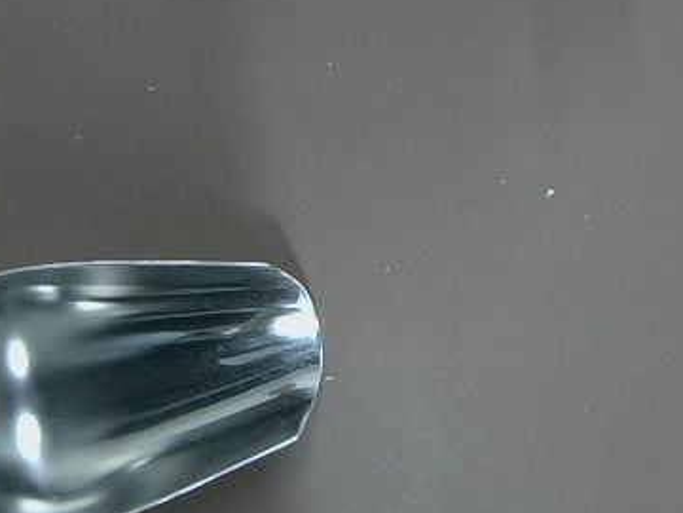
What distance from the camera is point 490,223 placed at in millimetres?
340

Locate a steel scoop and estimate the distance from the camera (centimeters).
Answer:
(107, 396), 33.1 centimeters

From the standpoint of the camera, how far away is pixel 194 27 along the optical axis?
1.095ft

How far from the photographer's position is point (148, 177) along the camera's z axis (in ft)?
1.128

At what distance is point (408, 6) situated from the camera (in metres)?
0.328

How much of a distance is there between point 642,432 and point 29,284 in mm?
239

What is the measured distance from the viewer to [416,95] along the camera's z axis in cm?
33.3

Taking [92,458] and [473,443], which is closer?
[92,458]

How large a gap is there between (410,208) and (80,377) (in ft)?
0.446

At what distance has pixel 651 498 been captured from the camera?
1.161 ft

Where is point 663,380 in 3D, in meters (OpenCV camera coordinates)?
(0.128, 0.049, 0.346)

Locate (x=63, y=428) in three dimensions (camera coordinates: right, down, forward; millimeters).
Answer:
(-99, 61, 330)

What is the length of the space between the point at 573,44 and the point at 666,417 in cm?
15.2

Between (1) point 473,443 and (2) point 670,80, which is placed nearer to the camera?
(2) point 670,80

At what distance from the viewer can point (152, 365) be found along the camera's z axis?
1.093ft

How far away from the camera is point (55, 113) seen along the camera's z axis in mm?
341

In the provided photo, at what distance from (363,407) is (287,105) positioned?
0.122 m
